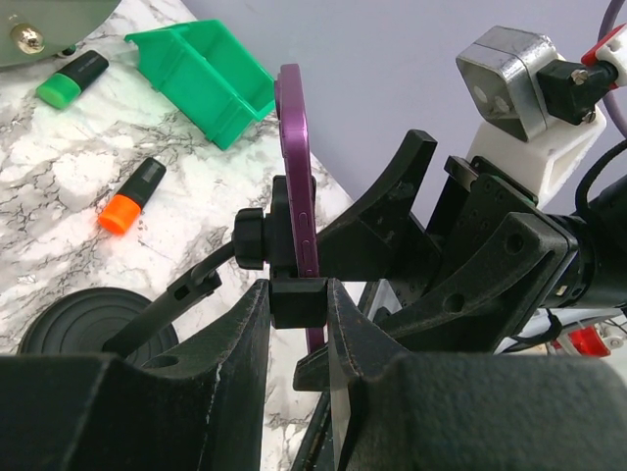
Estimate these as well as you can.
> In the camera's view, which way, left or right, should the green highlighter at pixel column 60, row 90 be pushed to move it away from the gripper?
Left.
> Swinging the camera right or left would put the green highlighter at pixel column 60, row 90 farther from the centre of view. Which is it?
Right.
